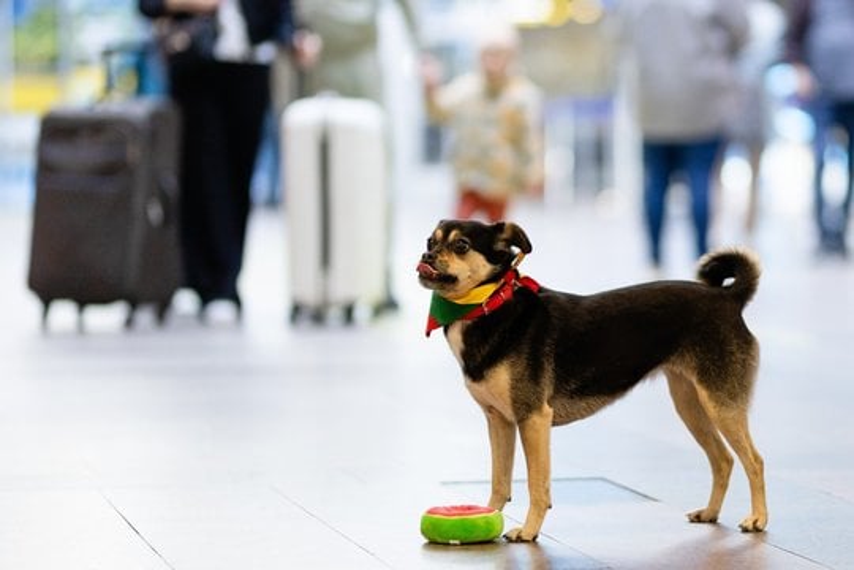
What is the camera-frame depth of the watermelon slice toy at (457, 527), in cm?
461.7
